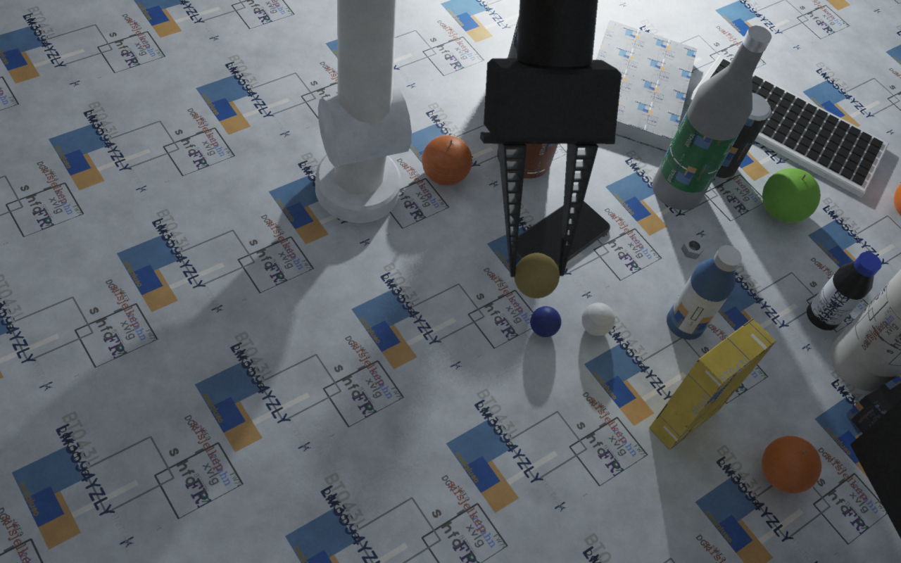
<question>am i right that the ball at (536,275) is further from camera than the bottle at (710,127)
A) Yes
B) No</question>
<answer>B)</answer>
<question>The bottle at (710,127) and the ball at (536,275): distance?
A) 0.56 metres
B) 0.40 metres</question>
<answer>A)</answer>
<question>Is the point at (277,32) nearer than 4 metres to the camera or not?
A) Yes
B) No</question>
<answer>A)</answer>
